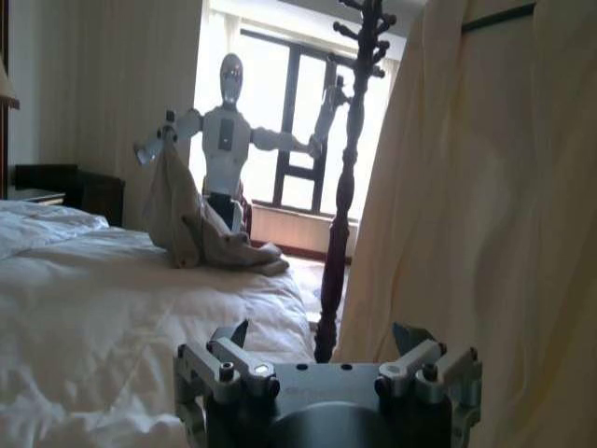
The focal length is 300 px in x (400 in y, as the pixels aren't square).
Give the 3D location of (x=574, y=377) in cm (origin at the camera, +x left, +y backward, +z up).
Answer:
(-25.9, -28.7, -10.5)

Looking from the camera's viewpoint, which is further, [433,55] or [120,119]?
[120,119]

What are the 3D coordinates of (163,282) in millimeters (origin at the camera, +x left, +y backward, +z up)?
(502, -1102, -142)

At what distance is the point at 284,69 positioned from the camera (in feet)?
15.05

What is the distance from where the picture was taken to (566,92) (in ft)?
1.05

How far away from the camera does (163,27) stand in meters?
3.23

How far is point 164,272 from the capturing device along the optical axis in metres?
1.19

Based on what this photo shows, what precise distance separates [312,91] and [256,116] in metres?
0.92

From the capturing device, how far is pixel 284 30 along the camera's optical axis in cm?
443.9

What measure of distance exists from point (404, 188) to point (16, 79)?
3.18 meters

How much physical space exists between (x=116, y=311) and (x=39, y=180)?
2.30 m

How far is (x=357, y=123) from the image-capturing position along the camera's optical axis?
124.4 centimetres

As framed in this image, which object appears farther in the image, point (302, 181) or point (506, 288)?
point (302, 181)

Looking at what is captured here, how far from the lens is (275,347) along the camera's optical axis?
32.31 inches

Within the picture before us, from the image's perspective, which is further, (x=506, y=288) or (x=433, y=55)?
(x=433, y=55)

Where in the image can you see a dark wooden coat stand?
[351,139]

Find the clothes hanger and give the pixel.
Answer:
(499, 16)

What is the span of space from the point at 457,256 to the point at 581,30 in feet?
0.73

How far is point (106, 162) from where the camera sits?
10.762ft
